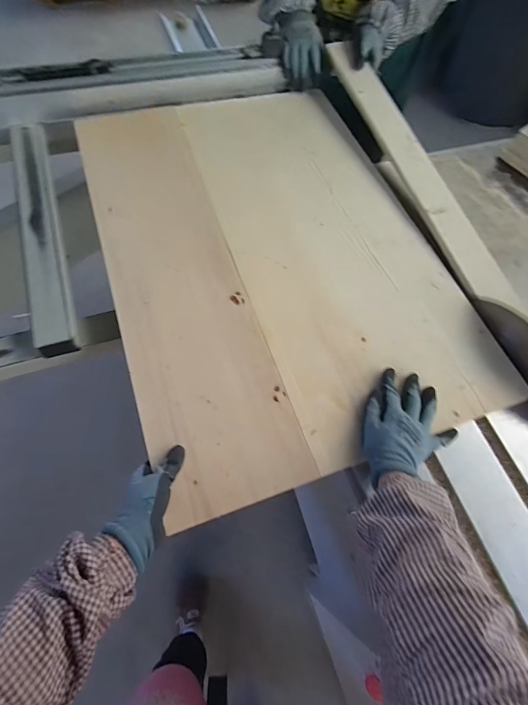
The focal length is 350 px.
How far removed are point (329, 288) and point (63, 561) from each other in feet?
1.66

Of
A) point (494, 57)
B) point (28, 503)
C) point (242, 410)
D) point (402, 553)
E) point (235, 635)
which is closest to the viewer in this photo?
point (402, 553)

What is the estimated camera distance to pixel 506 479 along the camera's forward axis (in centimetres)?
52.7

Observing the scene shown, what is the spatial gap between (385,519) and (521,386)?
14.11 inches

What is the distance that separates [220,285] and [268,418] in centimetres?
23.6

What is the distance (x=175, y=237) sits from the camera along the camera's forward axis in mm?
613

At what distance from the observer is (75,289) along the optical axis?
41.29 inches

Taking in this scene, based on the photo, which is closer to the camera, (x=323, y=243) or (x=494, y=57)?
(x=323, y=243)

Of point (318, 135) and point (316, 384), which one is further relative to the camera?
point (318, 135)

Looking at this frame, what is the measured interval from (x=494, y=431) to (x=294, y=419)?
0.31 meters

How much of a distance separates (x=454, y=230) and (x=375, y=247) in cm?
14.1

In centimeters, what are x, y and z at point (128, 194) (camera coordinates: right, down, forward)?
(-25.2, -29.1, 62.6)

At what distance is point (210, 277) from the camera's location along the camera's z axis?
23.04 inches

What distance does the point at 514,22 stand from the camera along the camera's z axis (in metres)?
1.61

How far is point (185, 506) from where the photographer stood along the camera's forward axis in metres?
0.44

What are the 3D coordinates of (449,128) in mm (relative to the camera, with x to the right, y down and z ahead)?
(1076, -1308, 2077)

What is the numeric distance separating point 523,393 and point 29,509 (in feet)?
5.70

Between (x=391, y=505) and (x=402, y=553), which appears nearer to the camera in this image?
(x=402, y=553)

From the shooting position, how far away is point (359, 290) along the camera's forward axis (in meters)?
0.60

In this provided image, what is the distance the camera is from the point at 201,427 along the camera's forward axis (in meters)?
0.48

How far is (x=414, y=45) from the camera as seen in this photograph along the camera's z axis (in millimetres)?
913

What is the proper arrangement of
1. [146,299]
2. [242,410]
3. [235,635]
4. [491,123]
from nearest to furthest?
[242,410]
[146,299]
[235,635]
[491,123]

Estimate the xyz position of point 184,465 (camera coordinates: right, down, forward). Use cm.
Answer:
(-10.5, 14.8, 45.7)
